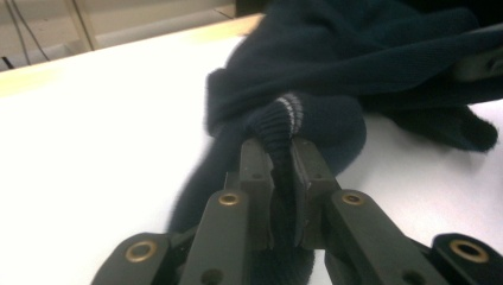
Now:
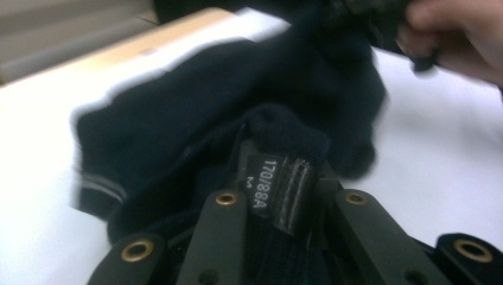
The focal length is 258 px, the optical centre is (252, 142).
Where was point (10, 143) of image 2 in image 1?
[123, 93]
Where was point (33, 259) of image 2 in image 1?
[140, 205]
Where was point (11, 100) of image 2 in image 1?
[123, 58]
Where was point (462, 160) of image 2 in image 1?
out of view
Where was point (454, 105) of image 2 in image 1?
out of view
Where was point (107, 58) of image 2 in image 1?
[207, 35]
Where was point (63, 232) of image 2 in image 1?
[167, 186]
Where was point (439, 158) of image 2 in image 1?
out of view
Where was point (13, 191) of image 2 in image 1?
[125, 137]
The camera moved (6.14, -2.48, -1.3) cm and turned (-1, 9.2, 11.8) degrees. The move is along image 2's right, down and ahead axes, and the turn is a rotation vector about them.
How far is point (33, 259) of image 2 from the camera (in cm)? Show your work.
Same point in image 1: (140, 205)
Lens distortion: small
Without the rotation = (140, 205) rotated by (1, -9.2, -11.8) degrees = (104, 233)
Disparity in x = 104 - 33 = 71 px
Pixels from centre = 104 - 252 = -148 px
Depth = (focal length * move right - pixels from centre * move ahead) / disparity = (258 * 6.14 - (-148) * (-1.3)) / 71 = (1584.12 - 192.4) / 71 = 1391.72 / 71 = 19.6 cm
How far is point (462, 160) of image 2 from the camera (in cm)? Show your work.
Same point in image 1: out of view, so can't triangulate
Estimated depth: about 28.0 cm
